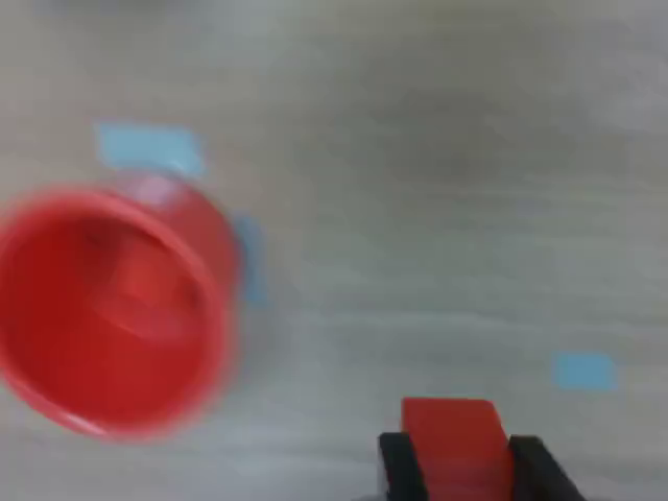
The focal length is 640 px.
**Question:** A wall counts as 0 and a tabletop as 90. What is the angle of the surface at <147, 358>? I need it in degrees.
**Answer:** around 1°

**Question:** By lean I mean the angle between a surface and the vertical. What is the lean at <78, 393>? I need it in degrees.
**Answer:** around 1°

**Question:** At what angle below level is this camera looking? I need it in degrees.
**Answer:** around 71°

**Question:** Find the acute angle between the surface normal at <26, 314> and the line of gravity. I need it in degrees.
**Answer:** around 85°

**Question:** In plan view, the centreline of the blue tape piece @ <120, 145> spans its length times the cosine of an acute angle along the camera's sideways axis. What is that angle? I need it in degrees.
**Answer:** around 6°

